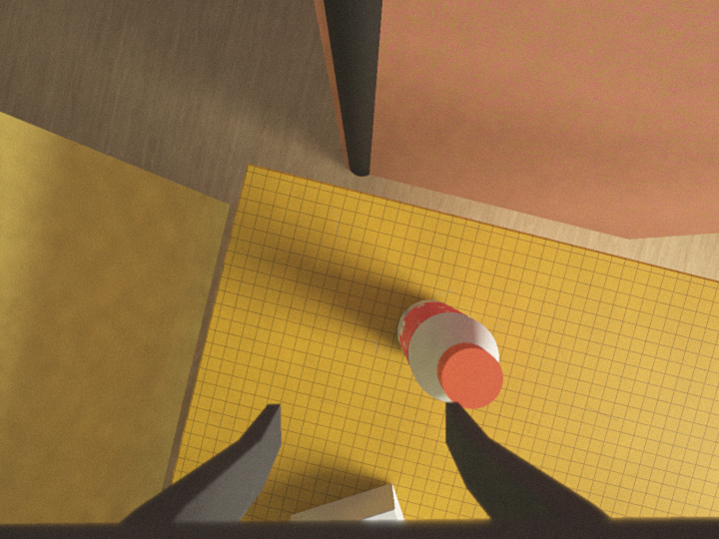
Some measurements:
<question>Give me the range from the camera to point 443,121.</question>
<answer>~65.4 cm</answer>
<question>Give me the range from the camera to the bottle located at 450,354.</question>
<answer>~19.4 cm</answer>
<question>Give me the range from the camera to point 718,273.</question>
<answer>~120.4 cm</answer>
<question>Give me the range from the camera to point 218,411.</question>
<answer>~31.7 cm</answer>
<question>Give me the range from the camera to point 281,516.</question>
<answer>~31.9 cm</answer>
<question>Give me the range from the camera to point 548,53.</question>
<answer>~40.9 cm</answer>
